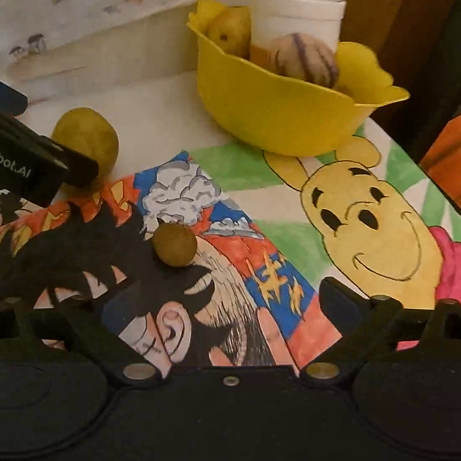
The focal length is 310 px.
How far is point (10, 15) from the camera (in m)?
0.17
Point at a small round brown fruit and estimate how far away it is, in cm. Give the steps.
Position in the image: (175, 243)
Edge pixels: (153, 245), (197, 245)
Size in pixels = 197 - 153 = 44 px
Actual size ≈ 2.7 cm
Distance = focal length × actual size / size in pixels = 310 × 2.7 / 44 = 19.0 cm
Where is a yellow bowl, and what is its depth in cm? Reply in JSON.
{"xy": [275, 113], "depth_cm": 23.0}
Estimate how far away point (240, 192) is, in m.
0.24
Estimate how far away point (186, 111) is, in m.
0.30
